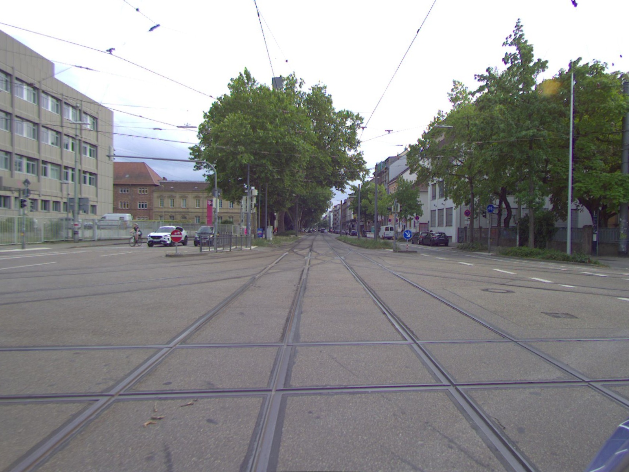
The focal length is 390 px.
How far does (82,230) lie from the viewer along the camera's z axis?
115ft

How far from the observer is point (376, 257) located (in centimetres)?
1964

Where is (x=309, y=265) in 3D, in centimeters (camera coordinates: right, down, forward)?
(-19, 111, 1529)

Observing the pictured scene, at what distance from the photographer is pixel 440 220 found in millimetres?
53449

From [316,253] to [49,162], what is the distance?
52.2 metres

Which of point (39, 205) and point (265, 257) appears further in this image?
point (39, 205)

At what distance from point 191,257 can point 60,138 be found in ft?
176

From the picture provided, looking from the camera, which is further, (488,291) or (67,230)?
(67,230)

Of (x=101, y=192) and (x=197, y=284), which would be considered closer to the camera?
(x=197, y=284)

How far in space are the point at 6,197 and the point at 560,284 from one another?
195ft

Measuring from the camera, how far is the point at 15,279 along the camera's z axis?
403 inches

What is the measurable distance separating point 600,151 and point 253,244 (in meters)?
25.8

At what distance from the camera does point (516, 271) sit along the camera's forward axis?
44.5 ft

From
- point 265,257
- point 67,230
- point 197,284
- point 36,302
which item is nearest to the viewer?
point 36,302

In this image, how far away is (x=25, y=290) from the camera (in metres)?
8.62

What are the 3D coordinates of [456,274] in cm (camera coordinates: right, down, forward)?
(468, 121, 1283)

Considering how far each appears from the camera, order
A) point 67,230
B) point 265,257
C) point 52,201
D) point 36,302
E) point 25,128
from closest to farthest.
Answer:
point 36,302
point 265,257
point 67,230
point 25,128
point 52,201

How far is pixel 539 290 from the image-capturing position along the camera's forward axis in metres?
9.63

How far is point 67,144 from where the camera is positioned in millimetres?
60219

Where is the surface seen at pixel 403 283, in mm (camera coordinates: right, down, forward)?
(2392, 1221, 10442)

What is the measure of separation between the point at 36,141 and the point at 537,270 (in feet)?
202

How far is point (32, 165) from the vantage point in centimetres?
5351

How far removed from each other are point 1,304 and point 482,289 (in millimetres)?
10106
